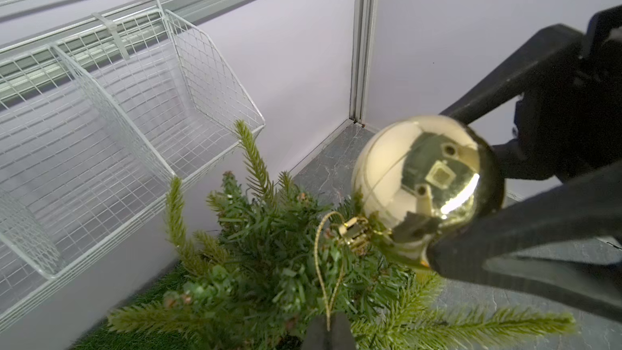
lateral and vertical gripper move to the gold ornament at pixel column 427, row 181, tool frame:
right: 3 cm, up: 5 cm
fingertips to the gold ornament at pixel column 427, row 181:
6 cm
